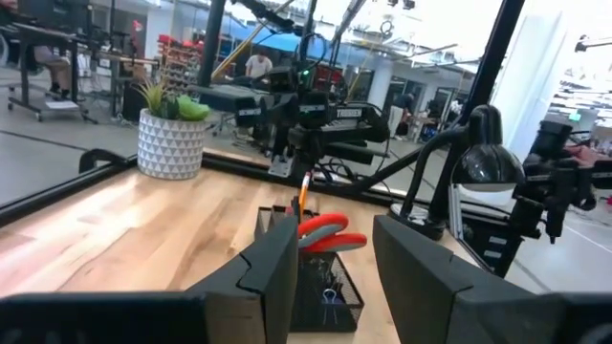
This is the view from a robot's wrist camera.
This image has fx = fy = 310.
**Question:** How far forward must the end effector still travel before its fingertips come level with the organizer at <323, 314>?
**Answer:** The organizer at <323, 314> is 14.4 cm ahead.

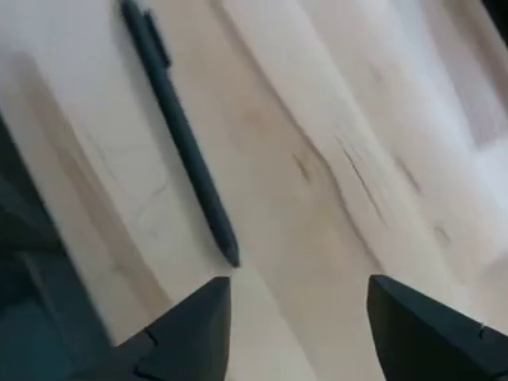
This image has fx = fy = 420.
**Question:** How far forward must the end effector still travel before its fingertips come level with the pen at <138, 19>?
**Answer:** The pen at <138, 19> is 13.4 cm ahead.

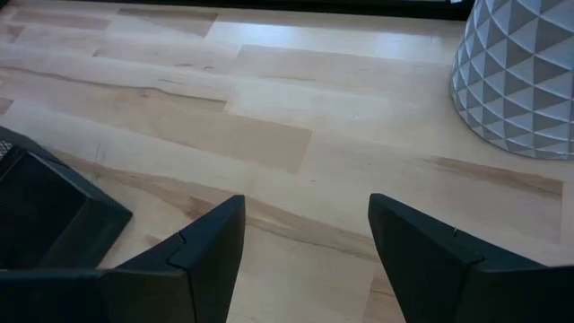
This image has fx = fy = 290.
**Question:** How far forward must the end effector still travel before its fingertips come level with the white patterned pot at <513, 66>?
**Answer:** The white patterned pot at <513, 66> is 7.2 cm ahead.

